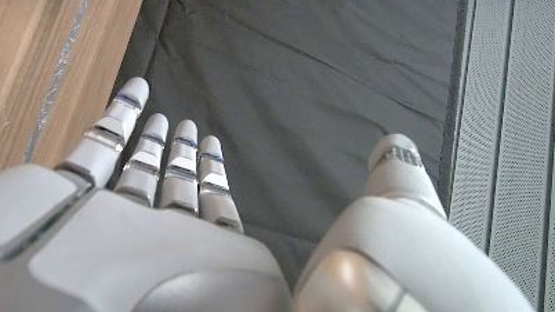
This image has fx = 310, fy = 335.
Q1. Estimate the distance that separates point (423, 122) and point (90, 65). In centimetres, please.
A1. approx. 80.4 centimetres

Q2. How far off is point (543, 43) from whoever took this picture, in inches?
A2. approx. 63.1 inches

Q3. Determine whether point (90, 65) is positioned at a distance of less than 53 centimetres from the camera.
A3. yes

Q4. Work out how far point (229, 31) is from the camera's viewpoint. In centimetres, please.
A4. approx. 65.7 centimetres

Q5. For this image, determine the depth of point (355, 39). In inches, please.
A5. approx. 32.0 inches

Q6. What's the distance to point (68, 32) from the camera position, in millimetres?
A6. approx. 276 millimetres

